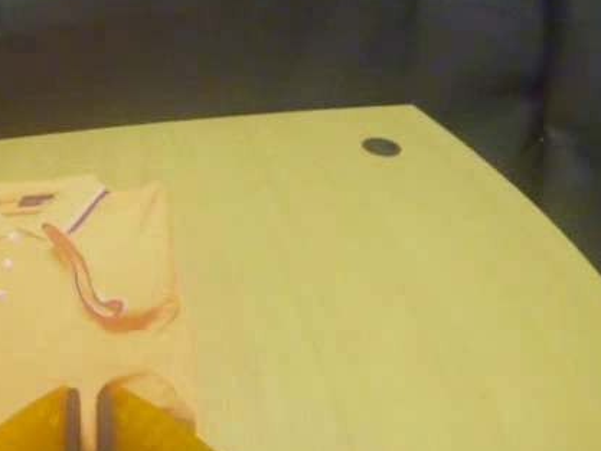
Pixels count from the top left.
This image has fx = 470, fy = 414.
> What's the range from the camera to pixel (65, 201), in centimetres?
45.1
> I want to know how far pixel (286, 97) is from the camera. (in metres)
0.701
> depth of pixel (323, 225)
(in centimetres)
48.4
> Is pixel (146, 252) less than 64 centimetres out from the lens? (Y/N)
Y.
